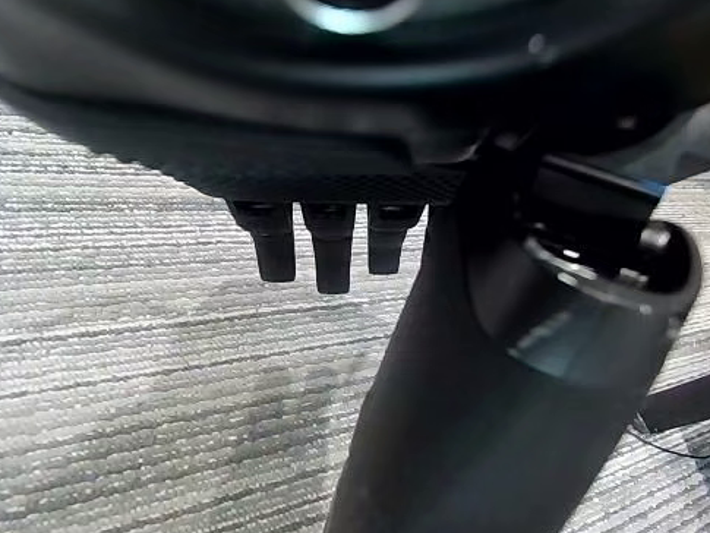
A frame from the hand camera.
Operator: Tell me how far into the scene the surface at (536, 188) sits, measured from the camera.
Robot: ~5.9 cm
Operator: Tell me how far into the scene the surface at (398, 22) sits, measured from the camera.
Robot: ~4.7 cm
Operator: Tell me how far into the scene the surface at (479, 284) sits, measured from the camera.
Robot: ~5.6 cm
